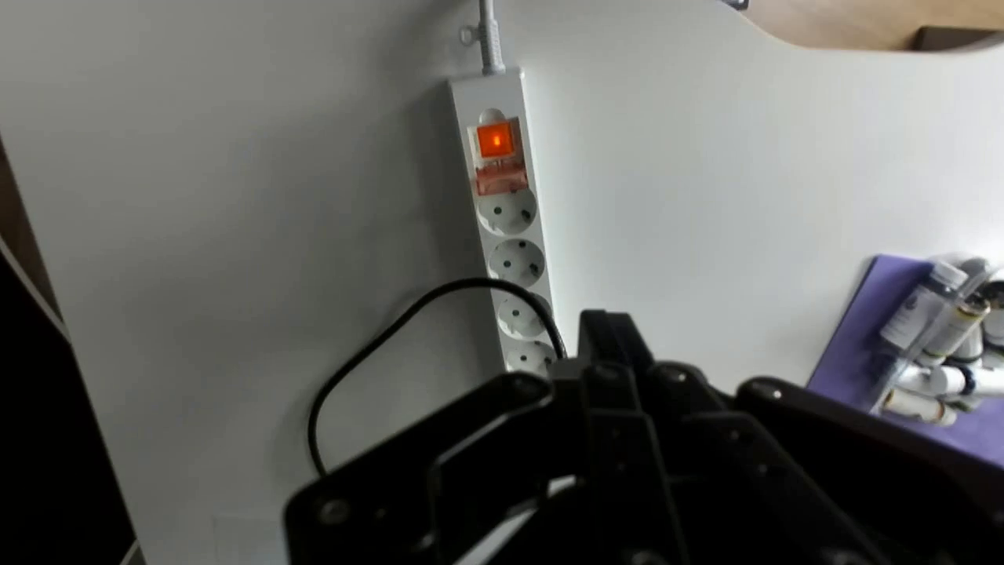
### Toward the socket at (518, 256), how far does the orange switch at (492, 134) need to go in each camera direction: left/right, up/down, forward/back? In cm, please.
right: 1.7 cm; down: 7.7 cm; forward: 3.7 cm

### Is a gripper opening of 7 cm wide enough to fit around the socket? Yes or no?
yes

